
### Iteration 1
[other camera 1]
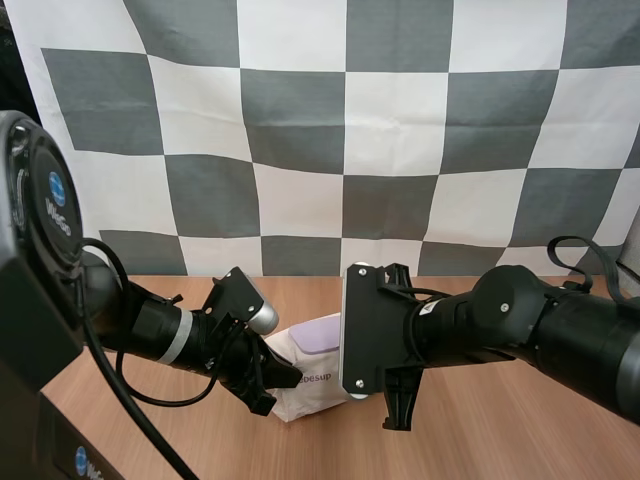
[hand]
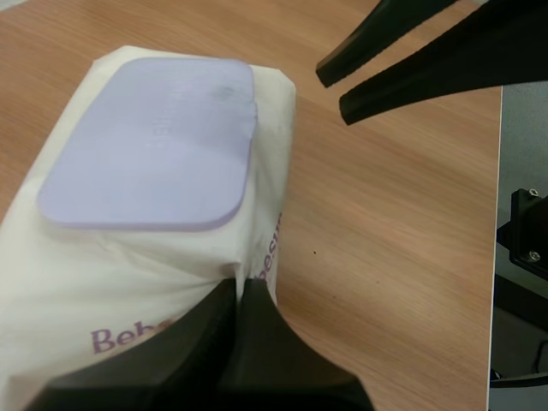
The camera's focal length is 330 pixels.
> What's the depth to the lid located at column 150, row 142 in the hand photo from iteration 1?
About 12.6 cm
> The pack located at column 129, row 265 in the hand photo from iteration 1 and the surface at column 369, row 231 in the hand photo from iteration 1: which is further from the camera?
The surface at column 369, row 231 in the hand photo from iteration 1

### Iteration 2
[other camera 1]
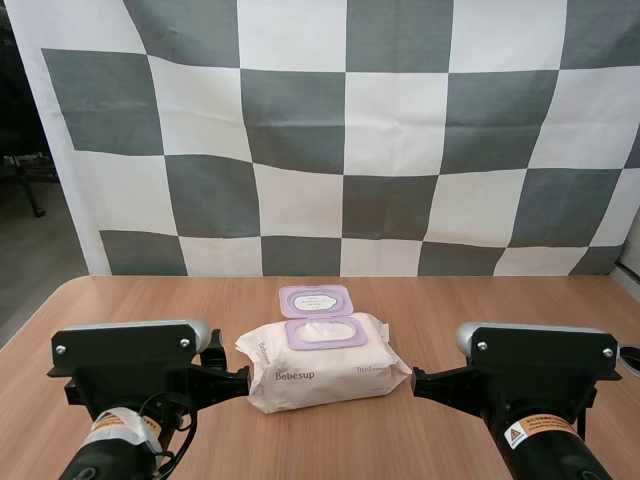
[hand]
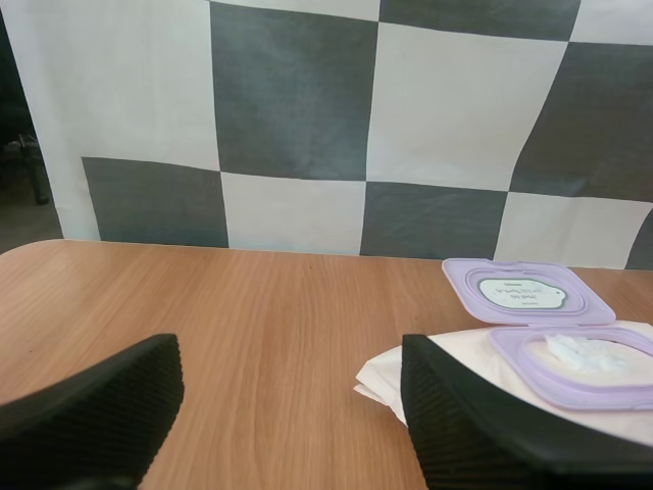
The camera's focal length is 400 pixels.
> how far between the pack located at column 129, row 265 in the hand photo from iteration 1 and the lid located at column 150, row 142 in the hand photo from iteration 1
About 4.7 cm
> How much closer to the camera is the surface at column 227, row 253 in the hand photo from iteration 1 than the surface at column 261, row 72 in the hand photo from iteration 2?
26.7 cm
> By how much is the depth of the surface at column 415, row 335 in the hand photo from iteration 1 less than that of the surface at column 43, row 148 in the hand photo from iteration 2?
23.6 cm
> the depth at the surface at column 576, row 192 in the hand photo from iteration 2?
About 41.9 cm
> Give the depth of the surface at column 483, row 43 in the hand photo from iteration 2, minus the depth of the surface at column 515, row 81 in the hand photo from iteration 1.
23.4 cm
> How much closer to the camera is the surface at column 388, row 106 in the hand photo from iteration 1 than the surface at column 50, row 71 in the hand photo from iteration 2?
27.6 cm
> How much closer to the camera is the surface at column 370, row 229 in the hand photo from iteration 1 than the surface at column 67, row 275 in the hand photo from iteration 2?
15.7 cm
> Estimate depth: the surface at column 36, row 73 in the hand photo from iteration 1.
About 25.0 cm
